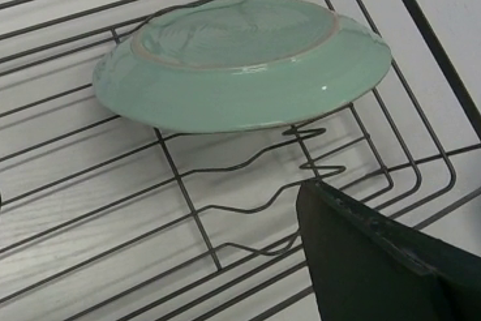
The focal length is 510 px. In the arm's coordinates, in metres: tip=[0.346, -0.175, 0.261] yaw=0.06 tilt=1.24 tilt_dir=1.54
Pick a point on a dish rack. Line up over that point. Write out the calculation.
Dish rack: pixel (147, 245)
Where the gripper would land: (79, 263)
Error right in the picture ≈ 0.050 m
Error up in the picture ≈ 0.014 m
Picture right, in the arm's axes = (cos(yaw), sin(yaw)) = (cos(0.06), sin(0.06)) = (0.998, 0.060)
Picture up, in the arm's axes = (-sin(yaw), cos(yaw)) = (-0.060, 0.998)
Move = error right × picture right + error up × picture up = 0.050 × (0.998, 0.060) + 0.014 × (-0.060, 0.998) = (0.049, 0.017) m
Goal = tip + move = (0.346, -0.175) + (0.049, 0.017) = (0.395, -0.158) m
Distance to move = √(0.049² + 0.017²) = 0.052 m
Lined up before the move (within 0.02 m)? 0.052 ≥ 0.02, so no
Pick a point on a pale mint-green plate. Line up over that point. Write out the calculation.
Pale mint-green plate: pixel (228, 64)
Where the gripper would land: (79, 263)
Error right in the picture ≈ 0.064 m
Error up in the picture ≈ 0.095 m
Picture right, in the arm's axes = (cos(yaw), sin(yaw)) = (cos(0.06), sin(0.06)) = (0.998, 0.060)
Picture up, in the arm's axes = (-sin(yaw), cos(yaw)) = (-0.060, 0.998)
Move = error right × picture right + error up × picture up = 0.064 × (0.998, 0.060) + 0.095 × (-0.060, 0.998) = (0.058, 0.099) m
Goal = tip + move = (0.346, -0.175) + (0.058, 0.099) = (0.404, -0.076) m
Distance to move = √(0.058² + 0.099²) = 0.115 m
Lined up before the move (within 0.02 m)? 0.115 ≥ 0.02, so no
